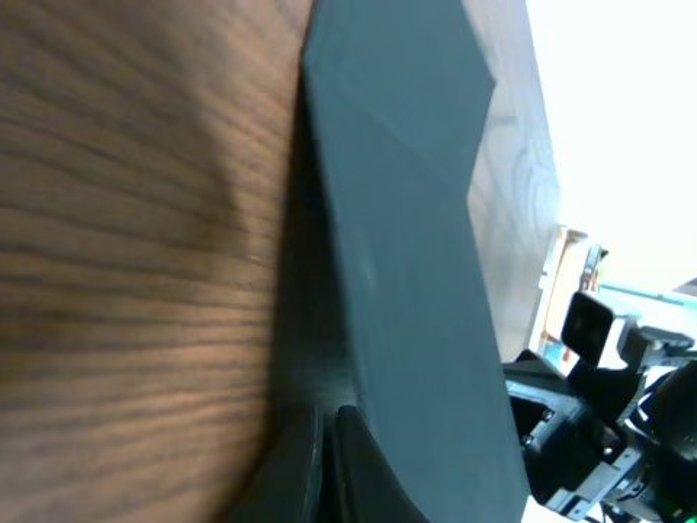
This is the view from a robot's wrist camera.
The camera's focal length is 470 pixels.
Q1. Does the gap between the lens and pixel column 250, row 472 exceed 0.37 m?
A1. no

Q2. which one is more distant pixel column 256, row 345 or pixel column 571, row 446
Reply in plain English.
A2. Looks like pixel column 571, row 446.

Q3. Quick one: pixel column 394, row 54 or pixel column 119, row 474, which is farther out from the camera? Reply in plain English.
A3. It would be pixel column 394, row 54.

Q4. Now find how far pixel column 394, row 54 is from pixel column 324, row 230. Reply in plain English.
A4. I get 0.073 m.

Q5. Can you see whether pixel column 324, row 230 or pixel column 159, row 468 is farther from the camera? Reply in plain English.
A5. My answer is pixel column 324, row 230.

